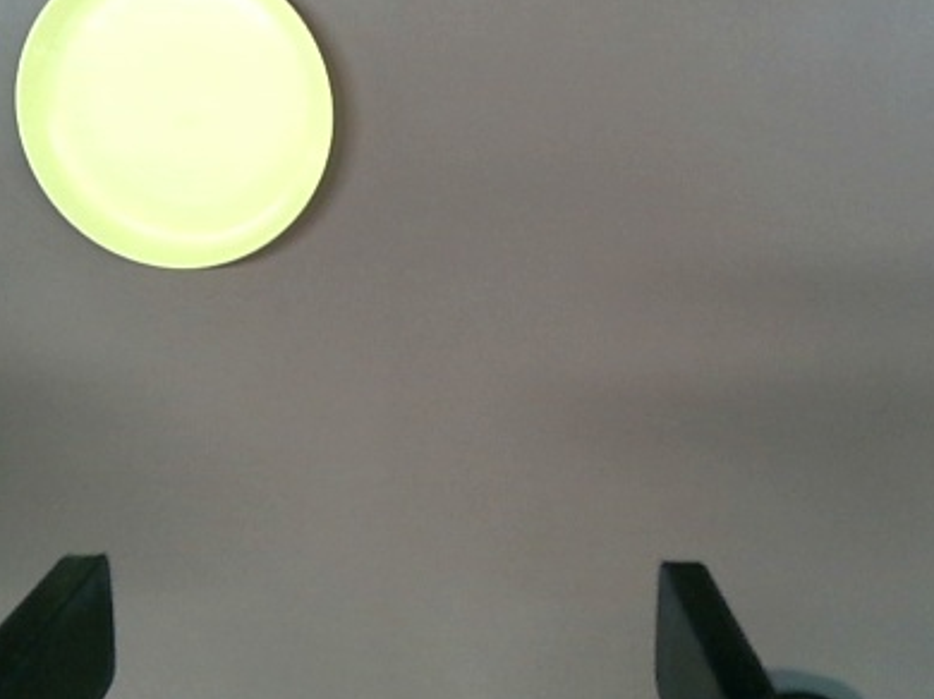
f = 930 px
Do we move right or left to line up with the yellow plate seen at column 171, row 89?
left
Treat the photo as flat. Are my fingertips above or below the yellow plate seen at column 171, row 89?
below
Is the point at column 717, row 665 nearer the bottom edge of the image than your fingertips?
yes
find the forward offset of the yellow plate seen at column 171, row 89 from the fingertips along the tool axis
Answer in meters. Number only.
0.397
